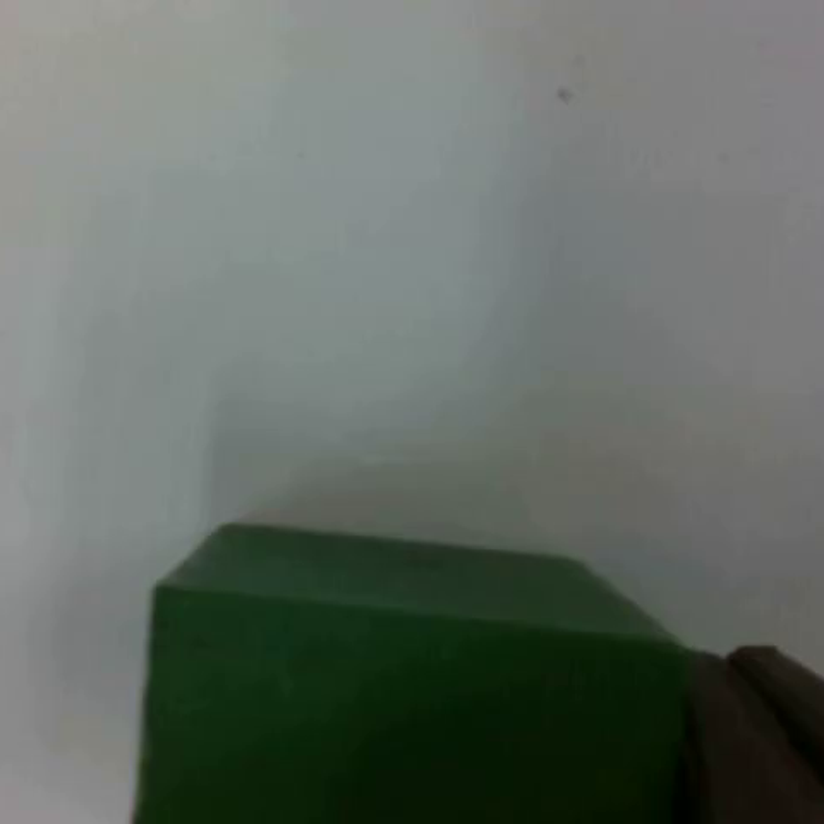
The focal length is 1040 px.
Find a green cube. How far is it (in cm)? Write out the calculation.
Position in the image: (407, 689)
Edge pixels: (148, 674), (685, 674)
Apparent span = 685 - 148 = 537 px
Real span ~ 5.1 cm
Depth = focal length * real span / apparent span = 1040 * 5.1 / 537 = 9.9 cm
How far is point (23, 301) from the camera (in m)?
0.153
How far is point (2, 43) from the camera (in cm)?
15.3
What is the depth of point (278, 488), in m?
0.150
